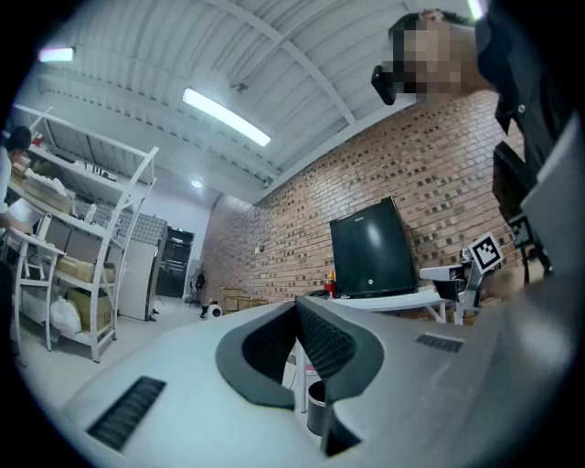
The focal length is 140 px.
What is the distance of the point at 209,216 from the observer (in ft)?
19.55

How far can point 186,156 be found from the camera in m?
1.73

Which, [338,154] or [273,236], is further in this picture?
[273,236]

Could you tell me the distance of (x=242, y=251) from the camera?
8.509 ft

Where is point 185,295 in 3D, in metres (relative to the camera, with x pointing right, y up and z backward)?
(-4.575, -2.681, -4.610)

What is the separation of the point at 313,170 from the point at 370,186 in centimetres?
87.7

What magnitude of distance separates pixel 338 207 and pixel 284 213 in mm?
848

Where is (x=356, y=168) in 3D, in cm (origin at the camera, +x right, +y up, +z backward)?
(65.7, 66.4, -129.5)

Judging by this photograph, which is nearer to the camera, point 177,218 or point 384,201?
point 384,201

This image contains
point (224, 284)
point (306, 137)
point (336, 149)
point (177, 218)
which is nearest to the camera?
point (336, 149)

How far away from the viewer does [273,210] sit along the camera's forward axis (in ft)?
7.18

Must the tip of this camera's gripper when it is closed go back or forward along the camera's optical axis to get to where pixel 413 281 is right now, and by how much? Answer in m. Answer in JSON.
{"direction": "forward", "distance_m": 0.360}

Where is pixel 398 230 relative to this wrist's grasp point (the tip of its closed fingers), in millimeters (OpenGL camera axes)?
(495, 60, -459)

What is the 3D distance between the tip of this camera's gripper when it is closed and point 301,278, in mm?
1387

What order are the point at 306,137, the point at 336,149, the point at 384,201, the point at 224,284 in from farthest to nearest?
the point at 224,284
the point at 306,137
the point at 336,149
the point at 384,201

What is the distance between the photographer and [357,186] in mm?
1242

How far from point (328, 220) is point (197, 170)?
225.5 cm

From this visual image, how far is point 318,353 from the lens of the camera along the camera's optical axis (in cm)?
7.1

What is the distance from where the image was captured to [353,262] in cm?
70.2

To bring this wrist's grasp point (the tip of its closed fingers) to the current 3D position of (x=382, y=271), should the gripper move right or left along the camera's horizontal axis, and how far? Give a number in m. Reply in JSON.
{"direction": "right", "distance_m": 0.412}

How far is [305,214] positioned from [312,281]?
776 millimetres

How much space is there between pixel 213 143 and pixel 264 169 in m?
0.95

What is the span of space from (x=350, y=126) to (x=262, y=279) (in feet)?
8.00

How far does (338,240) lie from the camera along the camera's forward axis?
31.96 inches

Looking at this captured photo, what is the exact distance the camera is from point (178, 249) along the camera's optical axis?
5141 millimetres

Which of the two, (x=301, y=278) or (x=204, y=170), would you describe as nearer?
(x=301, y=278)

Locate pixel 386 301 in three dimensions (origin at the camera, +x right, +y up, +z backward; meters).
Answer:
(0.391, -0.294, -0.487)
